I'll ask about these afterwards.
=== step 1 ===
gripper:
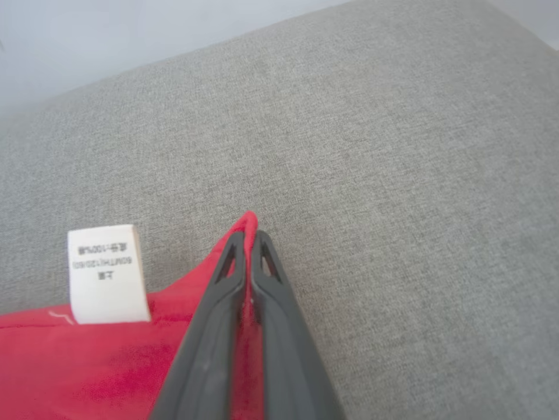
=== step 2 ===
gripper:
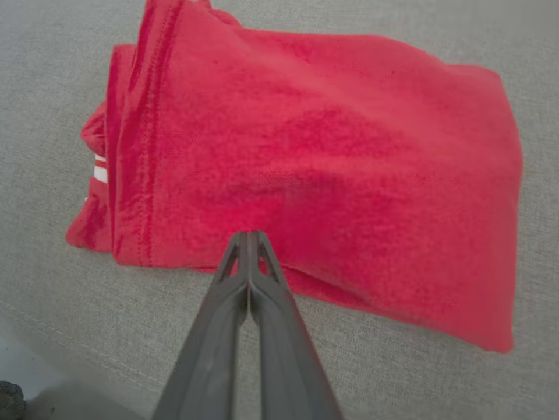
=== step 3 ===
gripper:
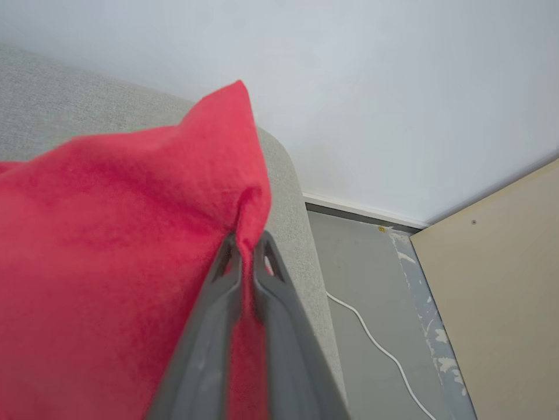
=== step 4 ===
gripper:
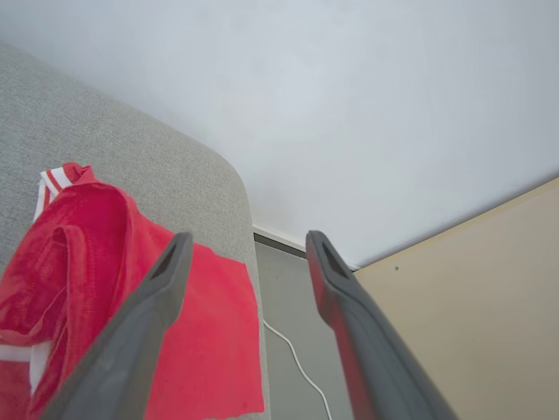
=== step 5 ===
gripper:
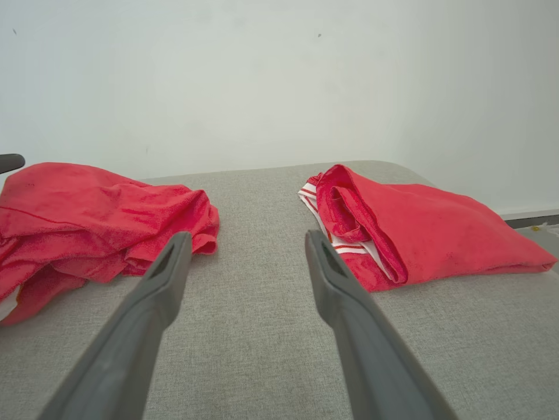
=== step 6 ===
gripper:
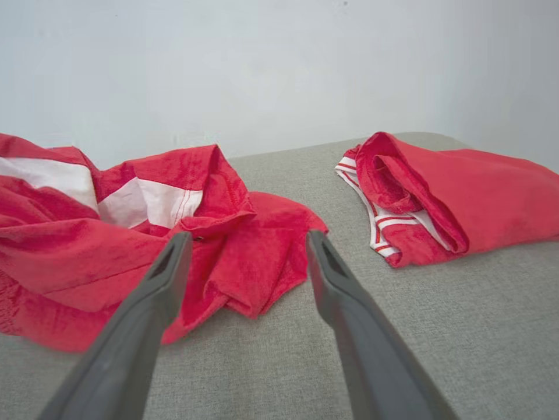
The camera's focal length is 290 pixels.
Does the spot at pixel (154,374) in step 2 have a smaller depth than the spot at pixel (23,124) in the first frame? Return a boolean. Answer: True
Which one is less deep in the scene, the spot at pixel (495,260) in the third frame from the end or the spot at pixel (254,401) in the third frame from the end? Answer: spot at pixel (254,401) in the third frame from the end
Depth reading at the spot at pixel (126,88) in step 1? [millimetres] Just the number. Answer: 222
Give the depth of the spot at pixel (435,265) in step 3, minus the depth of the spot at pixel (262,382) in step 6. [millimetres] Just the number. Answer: 782
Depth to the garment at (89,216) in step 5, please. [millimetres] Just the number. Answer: 219
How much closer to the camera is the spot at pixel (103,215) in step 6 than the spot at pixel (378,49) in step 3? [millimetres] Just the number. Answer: 254
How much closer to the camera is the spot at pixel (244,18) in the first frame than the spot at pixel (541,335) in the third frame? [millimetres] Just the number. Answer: 291
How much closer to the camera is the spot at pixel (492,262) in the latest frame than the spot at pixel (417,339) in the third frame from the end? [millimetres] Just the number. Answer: 619
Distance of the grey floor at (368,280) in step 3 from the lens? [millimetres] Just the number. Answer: 879
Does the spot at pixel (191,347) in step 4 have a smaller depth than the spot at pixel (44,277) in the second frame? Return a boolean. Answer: False
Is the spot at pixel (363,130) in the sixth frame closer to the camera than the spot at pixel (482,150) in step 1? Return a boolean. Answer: False
